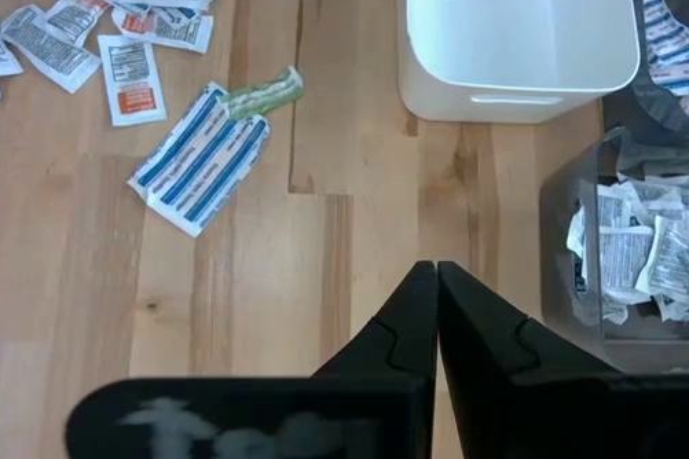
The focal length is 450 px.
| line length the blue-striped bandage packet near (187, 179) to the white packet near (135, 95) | 66 millimetres |
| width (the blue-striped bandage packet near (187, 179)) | 75 millimetres |
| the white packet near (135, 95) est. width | 33 millimetres |
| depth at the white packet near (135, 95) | 289 millimetres |
